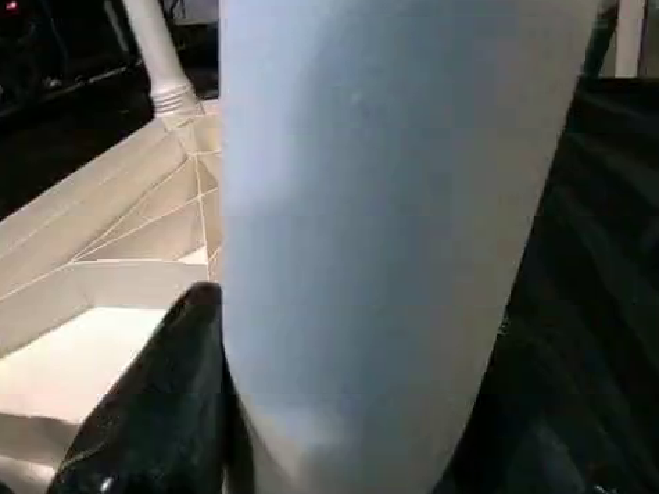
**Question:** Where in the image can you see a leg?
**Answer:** column 396, row 204

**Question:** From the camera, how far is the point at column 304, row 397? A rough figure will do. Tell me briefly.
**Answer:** The point at column 304, row 397 lies at roughly 63 millimeters from the camera.

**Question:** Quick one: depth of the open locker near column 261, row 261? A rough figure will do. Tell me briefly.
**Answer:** This photo doesn't show any open locker.

